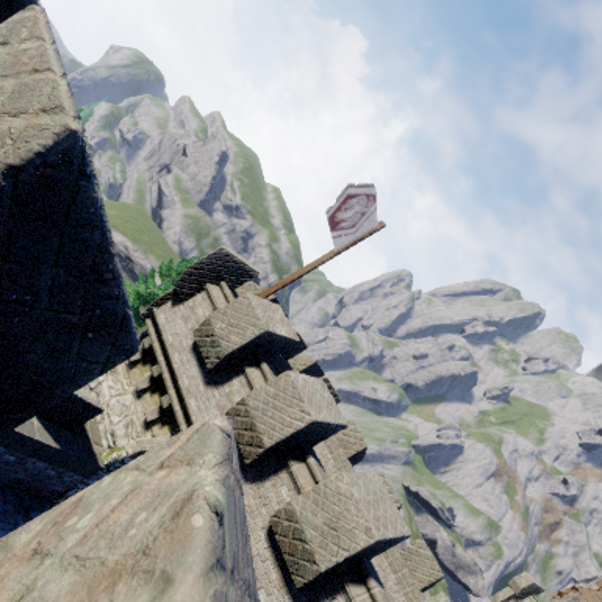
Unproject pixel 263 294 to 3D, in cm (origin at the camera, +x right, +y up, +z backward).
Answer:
(-118, 20, -1444)

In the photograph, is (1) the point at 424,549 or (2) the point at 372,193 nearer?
(2) the point at 372,193

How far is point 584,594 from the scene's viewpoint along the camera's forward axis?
51.7 meters

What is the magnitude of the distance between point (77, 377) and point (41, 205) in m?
1.08

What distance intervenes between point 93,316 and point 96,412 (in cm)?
1049

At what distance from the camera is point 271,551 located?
32.8ft

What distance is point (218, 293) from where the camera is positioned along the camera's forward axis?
45.1 ft

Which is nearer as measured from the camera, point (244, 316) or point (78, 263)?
point (78, 263)

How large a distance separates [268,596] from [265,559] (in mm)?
632

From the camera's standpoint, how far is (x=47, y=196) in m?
1.74

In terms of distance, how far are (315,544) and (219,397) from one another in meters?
4.08

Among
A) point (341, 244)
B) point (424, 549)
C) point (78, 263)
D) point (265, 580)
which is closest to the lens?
point (78, 263)

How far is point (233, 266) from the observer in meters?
13.9

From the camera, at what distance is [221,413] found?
11.8 m

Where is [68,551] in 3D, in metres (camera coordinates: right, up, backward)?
(-0.49, -0.52, -1.02)

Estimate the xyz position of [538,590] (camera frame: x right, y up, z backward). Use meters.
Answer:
(19.38, -24.01, -44.43)

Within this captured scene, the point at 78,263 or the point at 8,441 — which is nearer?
the point at 78,263

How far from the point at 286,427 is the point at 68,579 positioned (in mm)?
9980

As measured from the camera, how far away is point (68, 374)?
2.46 m

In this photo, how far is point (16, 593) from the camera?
3.15 ft

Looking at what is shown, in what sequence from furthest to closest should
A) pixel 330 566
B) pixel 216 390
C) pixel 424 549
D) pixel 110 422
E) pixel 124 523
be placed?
1. pixel 424 549
2. pixel 110 422
3. pixel 216 390
4. pixel 330 566
5. pixel 124 523

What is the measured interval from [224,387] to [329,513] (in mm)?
3999

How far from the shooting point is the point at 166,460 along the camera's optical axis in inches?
47.7
